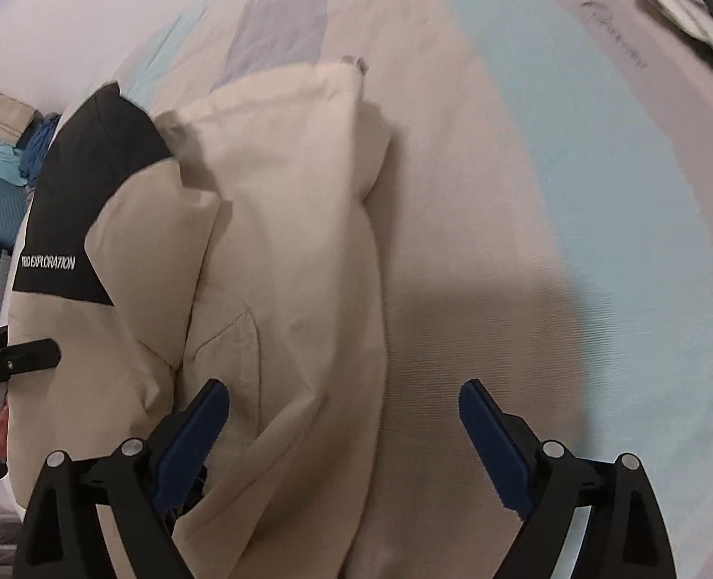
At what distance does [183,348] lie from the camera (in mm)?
137

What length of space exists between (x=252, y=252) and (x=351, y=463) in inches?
3.94

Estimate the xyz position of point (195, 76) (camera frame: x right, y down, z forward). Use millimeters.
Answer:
(-223, -307, 325)

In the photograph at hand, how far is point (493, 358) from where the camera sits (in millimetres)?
120

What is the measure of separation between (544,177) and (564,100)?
78mm

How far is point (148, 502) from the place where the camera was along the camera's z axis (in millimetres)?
45

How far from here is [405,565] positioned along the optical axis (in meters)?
0.103

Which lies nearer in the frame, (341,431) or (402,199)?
(341,431)

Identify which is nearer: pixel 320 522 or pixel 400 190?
pixel 320 522

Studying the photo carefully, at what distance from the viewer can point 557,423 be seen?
0.340 ft

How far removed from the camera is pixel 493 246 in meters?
0.129

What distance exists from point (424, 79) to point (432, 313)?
6.39 inches

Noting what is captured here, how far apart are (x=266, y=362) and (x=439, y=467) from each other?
0.279 feet

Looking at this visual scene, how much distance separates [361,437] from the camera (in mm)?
119

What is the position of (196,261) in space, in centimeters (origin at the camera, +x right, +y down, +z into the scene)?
(-7.6, -1.4, 13.5)

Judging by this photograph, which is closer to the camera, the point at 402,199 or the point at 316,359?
the point at 316,359

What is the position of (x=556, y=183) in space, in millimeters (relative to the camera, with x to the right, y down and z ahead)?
(102, -55, 130)

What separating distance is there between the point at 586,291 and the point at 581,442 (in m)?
0.066

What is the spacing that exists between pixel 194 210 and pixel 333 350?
93 mm

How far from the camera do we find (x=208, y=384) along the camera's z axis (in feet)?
0.321

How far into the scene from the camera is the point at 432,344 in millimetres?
130
